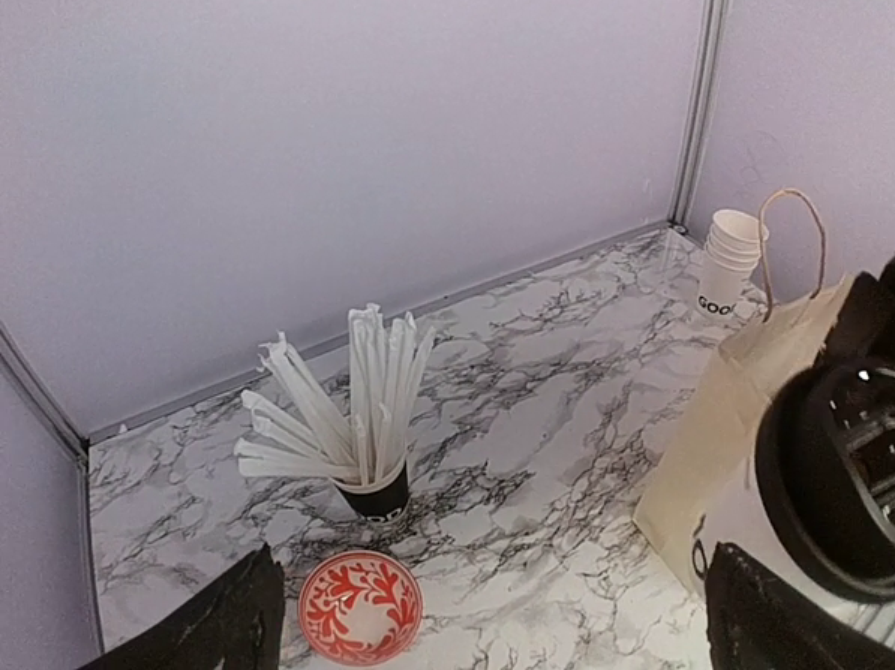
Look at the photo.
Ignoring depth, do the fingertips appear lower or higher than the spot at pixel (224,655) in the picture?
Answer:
Higher.
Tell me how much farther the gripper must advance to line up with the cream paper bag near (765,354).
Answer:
Roughly 30 cm.
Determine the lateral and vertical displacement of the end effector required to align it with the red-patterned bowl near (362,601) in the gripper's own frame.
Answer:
13 cm left and 34 cm down.
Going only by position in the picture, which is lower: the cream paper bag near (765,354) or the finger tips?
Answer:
The finger tips.
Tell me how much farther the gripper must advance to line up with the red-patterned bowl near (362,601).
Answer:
Roughly 22 cm.
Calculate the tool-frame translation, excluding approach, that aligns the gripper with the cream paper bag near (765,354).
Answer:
25 cm right and 11 cm down.
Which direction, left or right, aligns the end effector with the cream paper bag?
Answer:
Right.
